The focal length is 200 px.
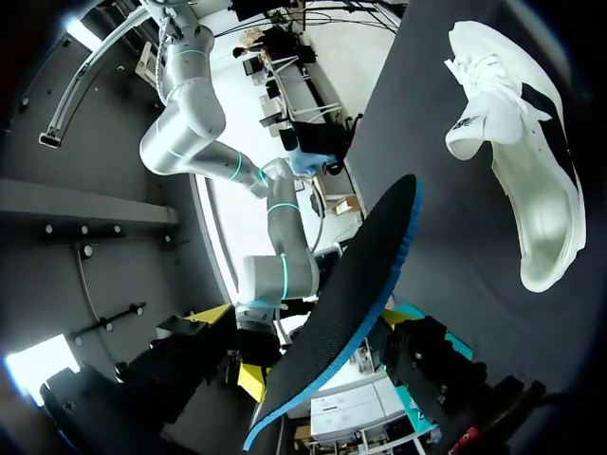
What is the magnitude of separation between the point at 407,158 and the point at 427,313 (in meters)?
0.476

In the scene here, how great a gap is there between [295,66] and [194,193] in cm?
329.4

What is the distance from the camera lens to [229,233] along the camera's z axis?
3291mm

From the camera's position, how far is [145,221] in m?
1.997

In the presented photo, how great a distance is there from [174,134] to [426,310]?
0.796m

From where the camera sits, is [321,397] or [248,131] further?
[248,131]

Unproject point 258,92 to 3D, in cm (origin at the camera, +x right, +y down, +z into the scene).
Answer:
(-87.3, -281.7, 324.6)

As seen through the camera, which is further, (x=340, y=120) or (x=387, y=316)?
(x=340, y=120)

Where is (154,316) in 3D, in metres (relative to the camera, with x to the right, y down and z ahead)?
(-1.953, 1.107, 1.945)

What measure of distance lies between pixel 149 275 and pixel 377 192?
2.914 metres

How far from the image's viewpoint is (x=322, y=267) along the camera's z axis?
9.229 feet

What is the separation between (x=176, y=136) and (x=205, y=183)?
126.55 inches

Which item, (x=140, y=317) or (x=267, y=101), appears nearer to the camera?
(x=140, y=317)

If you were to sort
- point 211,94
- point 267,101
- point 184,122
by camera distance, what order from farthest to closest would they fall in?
point 267,101 → point 211,94 → point 184,122

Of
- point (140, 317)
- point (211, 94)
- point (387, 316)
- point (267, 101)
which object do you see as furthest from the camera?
point (267, 101)

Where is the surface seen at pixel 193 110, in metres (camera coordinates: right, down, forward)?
(-0.185, -0.209, 0.259)

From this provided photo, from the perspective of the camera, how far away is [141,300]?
6.003ft

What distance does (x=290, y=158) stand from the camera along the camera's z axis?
2257mm

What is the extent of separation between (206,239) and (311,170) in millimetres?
1908

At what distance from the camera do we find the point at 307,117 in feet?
9.722

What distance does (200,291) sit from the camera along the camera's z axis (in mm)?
2898

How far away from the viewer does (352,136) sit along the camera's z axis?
2.226 m

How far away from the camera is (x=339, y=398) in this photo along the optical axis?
94.08 inches
